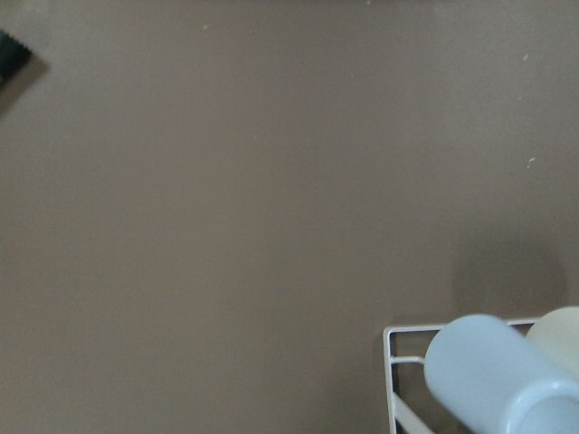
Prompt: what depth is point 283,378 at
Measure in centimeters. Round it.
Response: 37

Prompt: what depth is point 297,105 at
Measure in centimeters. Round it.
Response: 39

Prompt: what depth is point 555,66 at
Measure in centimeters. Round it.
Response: 41

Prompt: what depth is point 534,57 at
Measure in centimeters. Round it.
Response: 41

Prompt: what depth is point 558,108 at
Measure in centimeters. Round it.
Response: 40

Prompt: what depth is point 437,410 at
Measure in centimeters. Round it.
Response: 37

